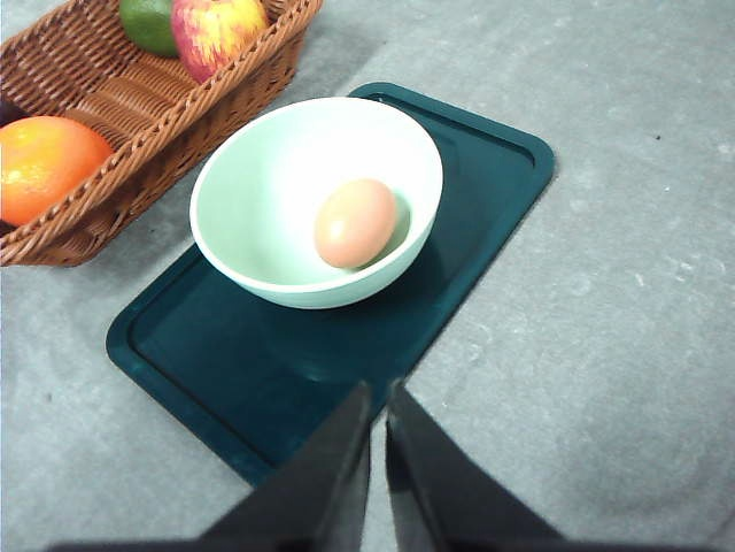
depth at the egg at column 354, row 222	27.7 centimeters
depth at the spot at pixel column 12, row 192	29.4 centimeters
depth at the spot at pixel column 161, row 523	25.2 centimeters
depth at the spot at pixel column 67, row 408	29.1 centimeters
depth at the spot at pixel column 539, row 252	30.4 centimeters
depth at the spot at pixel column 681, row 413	24.7 centimeters
